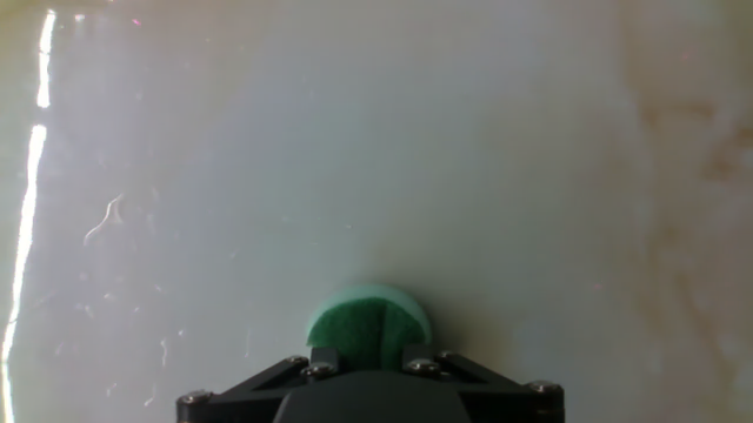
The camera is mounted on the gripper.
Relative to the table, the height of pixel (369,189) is 0.0 cm.
